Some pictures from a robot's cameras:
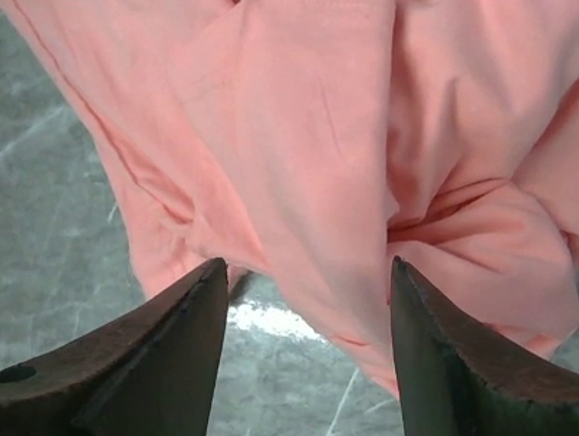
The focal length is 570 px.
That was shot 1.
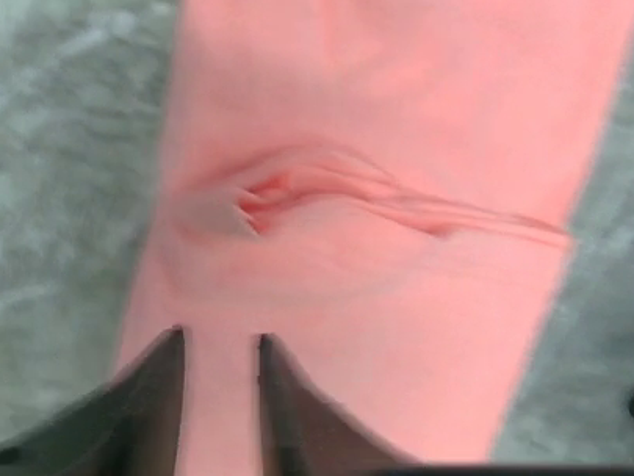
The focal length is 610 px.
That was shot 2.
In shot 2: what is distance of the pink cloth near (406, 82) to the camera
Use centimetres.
26.8
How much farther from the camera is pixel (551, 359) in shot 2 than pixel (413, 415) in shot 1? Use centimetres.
27.4
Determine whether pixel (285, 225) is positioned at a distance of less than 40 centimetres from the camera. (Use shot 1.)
yes
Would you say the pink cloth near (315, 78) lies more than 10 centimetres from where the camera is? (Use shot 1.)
yes
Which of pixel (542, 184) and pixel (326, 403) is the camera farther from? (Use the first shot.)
pixel (326, 403)
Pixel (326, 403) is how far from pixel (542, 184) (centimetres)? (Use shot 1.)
14.7
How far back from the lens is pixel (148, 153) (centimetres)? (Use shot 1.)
28.3
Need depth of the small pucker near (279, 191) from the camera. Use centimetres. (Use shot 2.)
24.9
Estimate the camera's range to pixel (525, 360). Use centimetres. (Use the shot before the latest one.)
8.2
